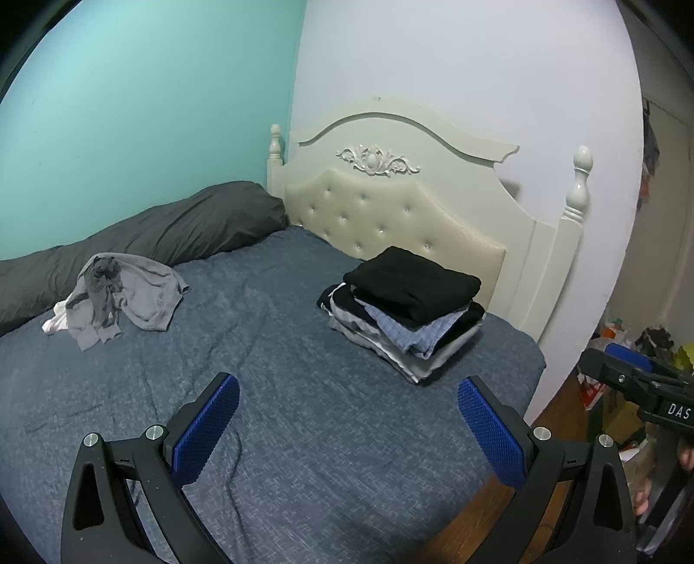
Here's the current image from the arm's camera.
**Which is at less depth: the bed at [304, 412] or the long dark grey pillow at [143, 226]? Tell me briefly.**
The closer one is the bed.

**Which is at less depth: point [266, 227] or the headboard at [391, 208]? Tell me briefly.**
The closer one is the headboard at [391, 208].

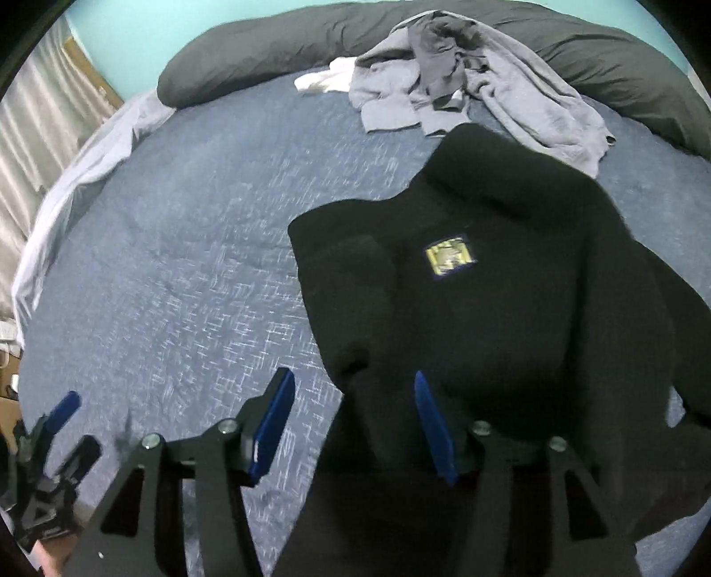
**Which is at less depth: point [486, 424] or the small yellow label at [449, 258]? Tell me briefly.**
The closer one is point [486, 424].

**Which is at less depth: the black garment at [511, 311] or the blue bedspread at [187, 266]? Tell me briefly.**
The closer one is the black garment.

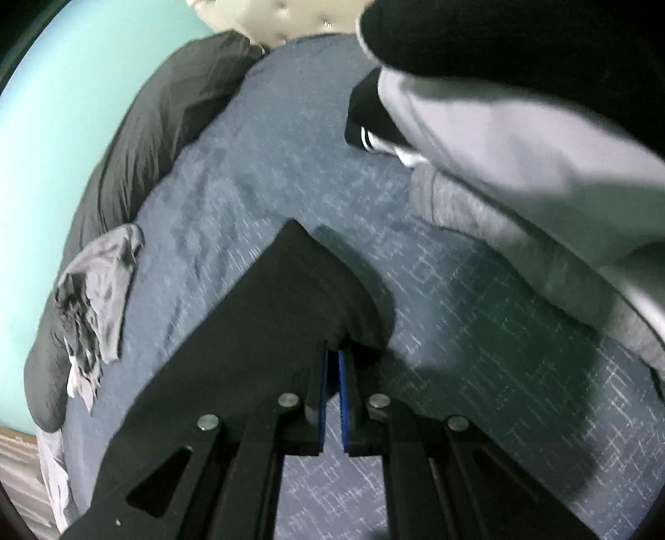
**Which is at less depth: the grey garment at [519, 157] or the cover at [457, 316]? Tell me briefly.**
The closer one is the grey garment.

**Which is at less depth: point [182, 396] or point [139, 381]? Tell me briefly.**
The closer one is point [182, 396].

